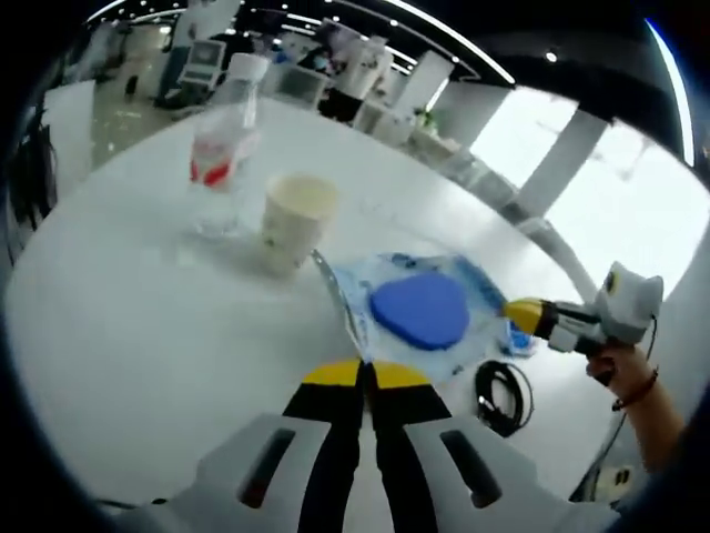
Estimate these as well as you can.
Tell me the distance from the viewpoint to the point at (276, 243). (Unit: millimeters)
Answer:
194 millimeters or so.
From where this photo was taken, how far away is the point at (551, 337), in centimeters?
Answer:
17.1 centimeters from the camera.
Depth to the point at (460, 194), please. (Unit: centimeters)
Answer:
It's roughly 88.5 centimeters from the lens.
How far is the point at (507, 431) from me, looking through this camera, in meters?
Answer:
The point at (507, 431) sits about 0.187 meters away.
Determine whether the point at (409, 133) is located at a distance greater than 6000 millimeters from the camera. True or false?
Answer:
False
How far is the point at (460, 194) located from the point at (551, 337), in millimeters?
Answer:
My estimate is 820 millimeters.
